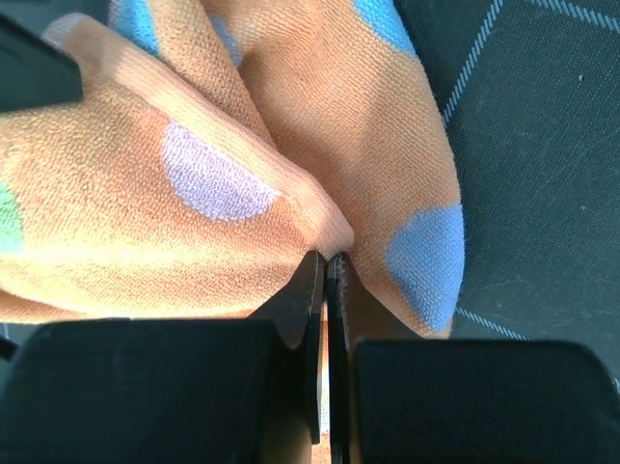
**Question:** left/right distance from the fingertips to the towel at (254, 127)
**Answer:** To be in line with the towel at (254, 127), the fingertips should slide 2.4 centimetres left.

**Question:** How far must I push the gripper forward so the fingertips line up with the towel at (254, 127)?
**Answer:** The remaining forward travel before the fingers are even with the towel at (254, 127) is 2.8 centimetres.

